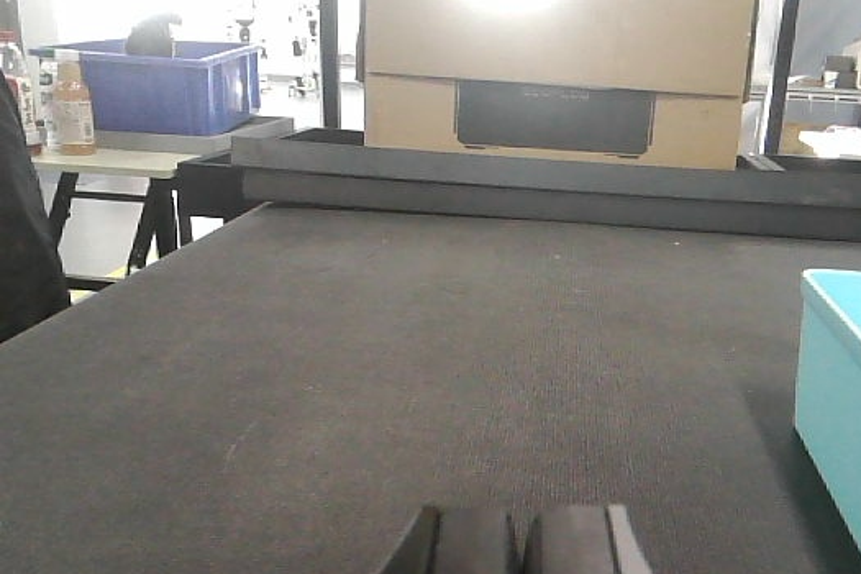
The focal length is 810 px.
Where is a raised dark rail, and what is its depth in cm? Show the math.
Position in the image: (624, 192)
Endpoints: (639, 226), (642, 165)
Apparent size = √((642 − 639)² + (226 − 165)²) = 61 px
Actual size ≈ 7.0 cm
Distance from the camera = focal length × actual size ÷ apparent size = 810 × 7.0 ÷ 61 = 93.0 cm
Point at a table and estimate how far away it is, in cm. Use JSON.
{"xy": [118, 161], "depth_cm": 131.1}
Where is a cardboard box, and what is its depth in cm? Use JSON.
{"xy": [558, 61], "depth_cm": 93.0}
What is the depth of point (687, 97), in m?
0.941
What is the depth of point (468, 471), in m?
0.439
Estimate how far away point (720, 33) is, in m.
0.925
